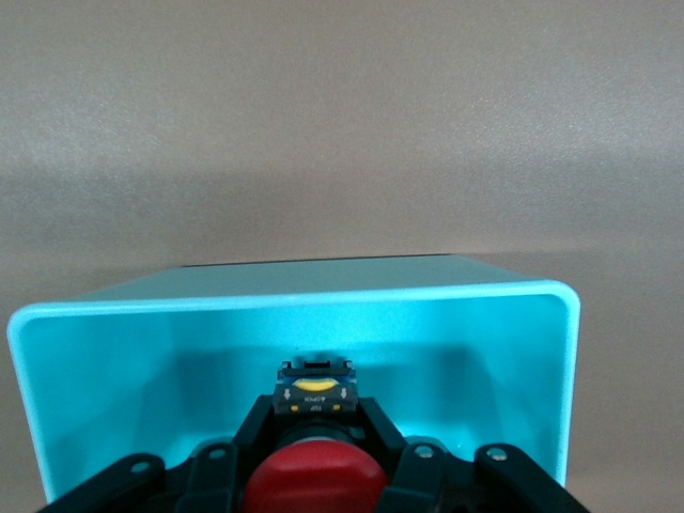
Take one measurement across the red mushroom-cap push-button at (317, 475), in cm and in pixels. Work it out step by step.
Physical size: about 3.4 cm
Endpoints: (251, 475), (385, 475)
Size in pixels = 385 - 251 = 134 px
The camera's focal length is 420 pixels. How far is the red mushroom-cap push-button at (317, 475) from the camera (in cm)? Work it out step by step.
Distance from the camera = focal length * physical size / size in pixels = 420 * 3.4 / 134 = 10.7 cm
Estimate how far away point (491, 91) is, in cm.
15.7
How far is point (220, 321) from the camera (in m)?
0.172
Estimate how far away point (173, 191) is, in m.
0.163
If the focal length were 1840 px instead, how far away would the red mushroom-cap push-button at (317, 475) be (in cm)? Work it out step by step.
Distance from the camera = focal length * physical size / size in pixels = 1840 * 3.4 / 134 = 46.7 cm
